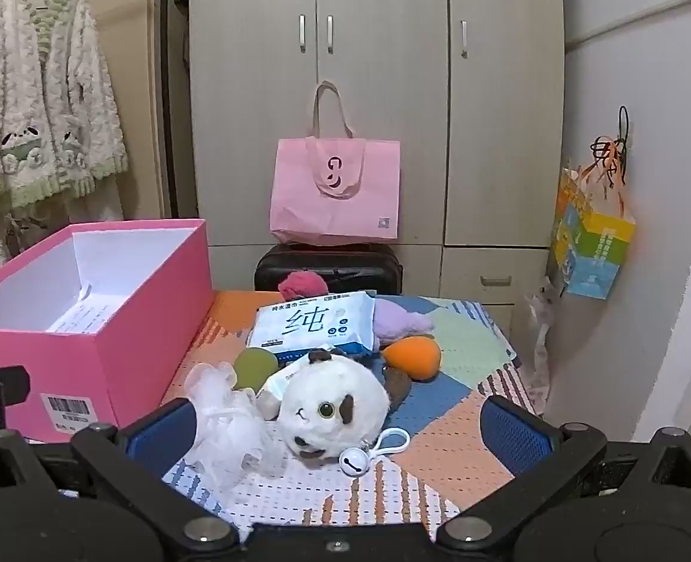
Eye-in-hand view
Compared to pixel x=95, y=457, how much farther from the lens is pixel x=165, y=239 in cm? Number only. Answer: 45.2
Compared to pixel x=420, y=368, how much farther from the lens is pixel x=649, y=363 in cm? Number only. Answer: 31.3
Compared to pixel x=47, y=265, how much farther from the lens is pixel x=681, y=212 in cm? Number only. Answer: 15.2
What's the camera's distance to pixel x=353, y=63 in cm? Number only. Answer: 106.6
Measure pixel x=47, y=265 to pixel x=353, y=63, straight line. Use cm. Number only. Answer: 90.6
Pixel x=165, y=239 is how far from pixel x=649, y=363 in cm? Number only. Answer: 86.3
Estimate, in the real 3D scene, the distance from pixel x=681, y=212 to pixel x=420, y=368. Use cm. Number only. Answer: 60.5
